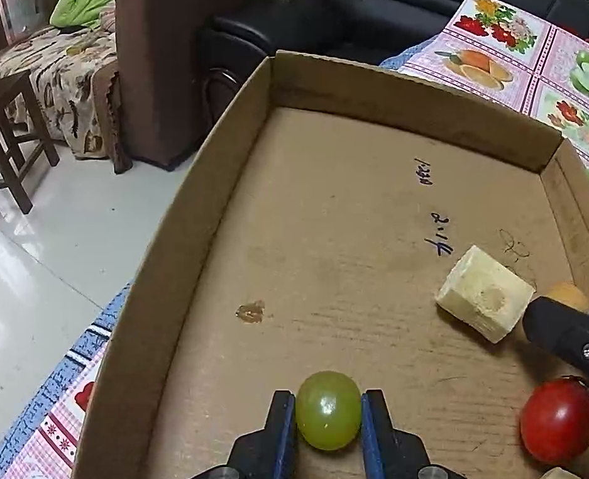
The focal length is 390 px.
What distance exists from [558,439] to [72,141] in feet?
5.928

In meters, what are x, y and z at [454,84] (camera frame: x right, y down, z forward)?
(0.136, -0.142, 0.304)

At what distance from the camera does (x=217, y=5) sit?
3.642ft

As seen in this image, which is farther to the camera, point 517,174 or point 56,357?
point 56,357

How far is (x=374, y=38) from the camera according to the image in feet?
4.232

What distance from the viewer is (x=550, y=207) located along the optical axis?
0.213m

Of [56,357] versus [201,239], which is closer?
[201,239]

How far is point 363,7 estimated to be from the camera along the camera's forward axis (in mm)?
1251

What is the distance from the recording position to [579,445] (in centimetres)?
9.6

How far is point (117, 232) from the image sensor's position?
122.3 centimetres

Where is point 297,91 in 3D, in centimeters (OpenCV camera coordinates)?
(0.0, -9.6, 23.9)

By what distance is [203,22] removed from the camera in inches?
43.83

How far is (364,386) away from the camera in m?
0.132

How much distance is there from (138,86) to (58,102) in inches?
20.29

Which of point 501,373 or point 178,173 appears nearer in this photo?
point 501,373

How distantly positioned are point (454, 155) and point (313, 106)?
95mm

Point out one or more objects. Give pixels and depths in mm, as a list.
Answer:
- green grape (329, 410): 107 mm
- cardboard tray (170, 242): 136 mm

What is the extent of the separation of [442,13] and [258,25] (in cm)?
65.5
